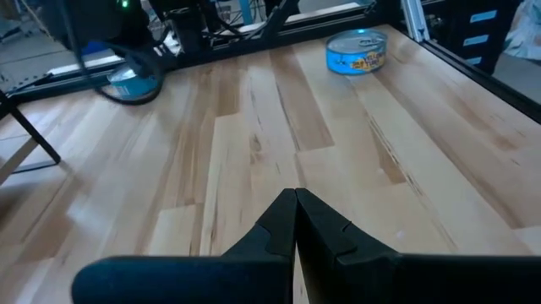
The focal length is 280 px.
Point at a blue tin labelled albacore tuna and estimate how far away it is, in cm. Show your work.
Location: (357, 46)
Endpoints: (326, 52), (385, 52)
Size in the image = 385 - 326 = 59 px
Physical size ~ 8.0 cm
Distance = focal length * physical size / size in the image = 280 * 8.0 / 59 = 38.0 cm
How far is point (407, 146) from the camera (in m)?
0.26
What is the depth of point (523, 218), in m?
0.19
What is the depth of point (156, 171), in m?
0.30
